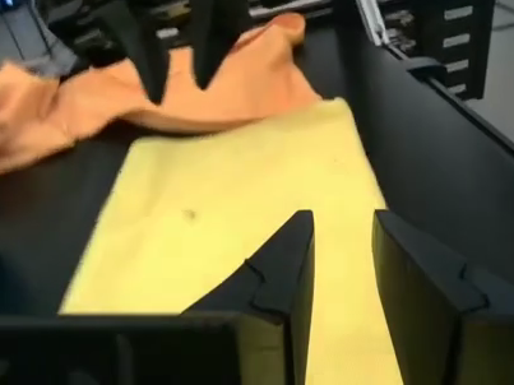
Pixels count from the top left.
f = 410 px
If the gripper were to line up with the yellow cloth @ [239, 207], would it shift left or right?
In the photo, the yellow cloth @ [239, 207] is found to the left of the gripper.
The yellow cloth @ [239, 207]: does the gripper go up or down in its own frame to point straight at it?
For pointing at the yellow cloth @ [239, 207], the required vertical shift in the end effector's frame is down.
